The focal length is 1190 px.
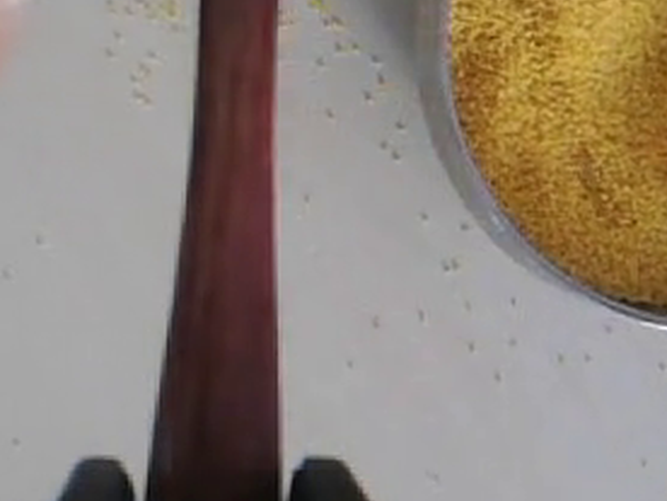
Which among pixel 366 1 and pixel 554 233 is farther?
pixel 366 1

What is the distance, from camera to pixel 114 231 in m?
0.318

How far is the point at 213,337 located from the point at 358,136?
23.3 centimetres

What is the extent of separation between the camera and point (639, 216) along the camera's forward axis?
0.299 m

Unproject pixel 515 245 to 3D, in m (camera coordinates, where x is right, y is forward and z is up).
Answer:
(0.042, 0.282, 0.001)

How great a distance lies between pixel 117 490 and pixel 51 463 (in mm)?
226

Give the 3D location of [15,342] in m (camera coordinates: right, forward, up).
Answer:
(-0.085, 0.315, -0.025)

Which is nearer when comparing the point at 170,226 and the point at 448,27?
the point at 448,27

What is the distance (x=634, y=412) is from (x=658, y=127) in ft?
0.312

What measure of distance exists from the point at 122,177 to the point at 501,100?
0.335ft

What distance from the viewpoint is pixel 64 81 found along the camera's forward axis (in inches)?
12.22

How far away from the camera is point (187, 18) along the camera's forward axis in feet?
1.041

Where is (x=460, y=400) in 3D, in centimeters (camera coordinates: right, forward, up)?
(3.6, 35.1, -4.3)

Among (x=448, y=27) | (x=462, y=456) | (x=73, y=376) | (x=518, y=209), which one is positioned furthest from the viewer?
(x=462, y=456)

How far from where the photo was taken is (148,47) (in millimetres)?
315

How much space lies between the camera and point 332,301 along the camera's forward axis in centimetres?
33.7

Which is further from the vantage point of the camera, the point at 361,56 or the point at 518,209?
the point at 361,56

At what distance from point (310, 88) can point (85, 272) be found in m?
0.080

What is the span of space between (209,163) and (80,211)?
8.55 inches

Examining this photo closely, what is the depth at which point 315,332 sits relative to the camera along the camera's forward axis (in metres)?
0.337

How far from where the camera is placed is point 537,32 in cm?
29.0

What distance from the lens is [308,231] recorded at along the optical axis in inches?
13.10

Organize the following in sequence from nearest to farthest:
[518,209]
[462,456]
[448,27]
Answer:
[448,27], [518,209], [462,456]
